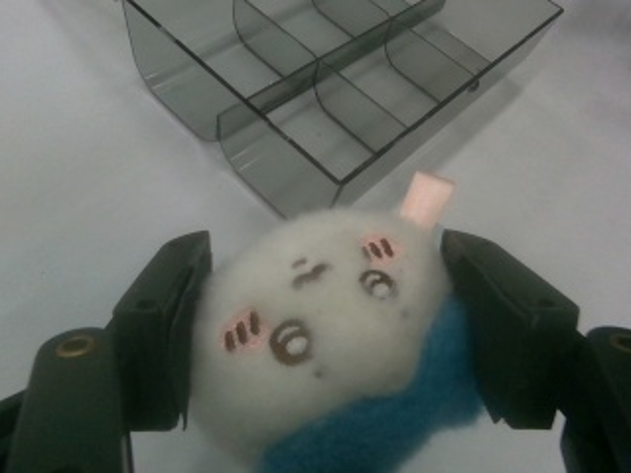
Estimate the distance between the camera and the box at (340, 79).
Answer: 22.7 cm
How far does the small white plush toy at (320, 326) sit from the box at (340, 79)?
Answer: 18.0 cm
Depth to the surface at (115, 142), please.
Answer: 18.4 cm
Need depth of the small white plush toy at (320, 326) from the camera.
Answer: 7.6 cm
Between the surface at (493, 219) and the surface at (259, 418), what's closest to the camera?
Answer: the surface at (259, 418)
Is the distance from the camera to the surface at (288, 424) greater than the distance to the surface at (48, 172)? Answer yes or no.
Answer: no
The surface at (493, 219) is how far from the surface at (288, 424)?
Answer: 17.1 cm
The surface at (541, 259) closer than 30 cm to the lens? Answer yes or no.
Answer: yes
